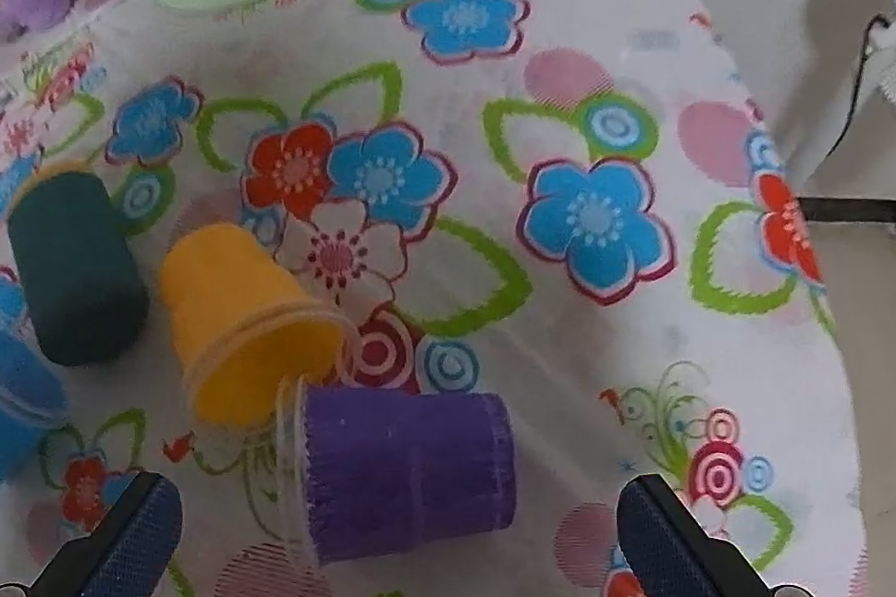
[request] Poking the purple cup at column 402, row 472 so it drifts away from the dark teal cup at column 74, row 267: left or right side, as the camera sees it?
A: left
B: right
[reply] A: left
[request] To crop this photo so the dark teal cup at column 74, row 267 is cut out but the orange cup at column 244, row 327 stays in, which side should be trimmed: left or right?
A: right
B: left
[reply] B: left
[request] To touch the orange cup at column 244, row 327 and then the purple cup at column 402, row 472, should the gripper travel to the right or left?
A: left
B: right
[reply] B: right
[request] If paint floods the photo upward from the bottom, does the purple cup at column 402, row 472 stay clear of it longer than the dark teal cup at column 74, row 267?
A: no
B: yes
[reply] A: no
